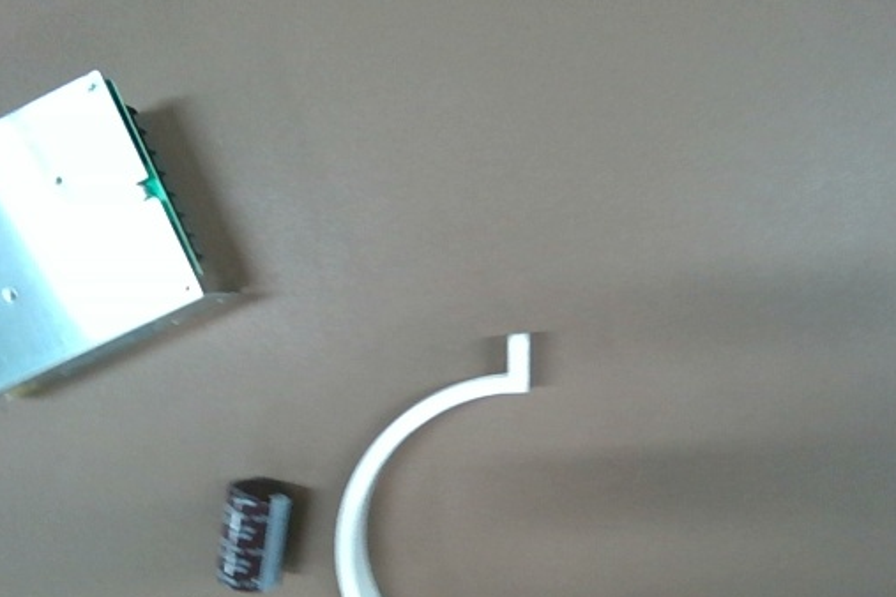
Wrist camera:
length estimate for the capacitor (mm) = 52
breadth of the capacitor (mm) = 30
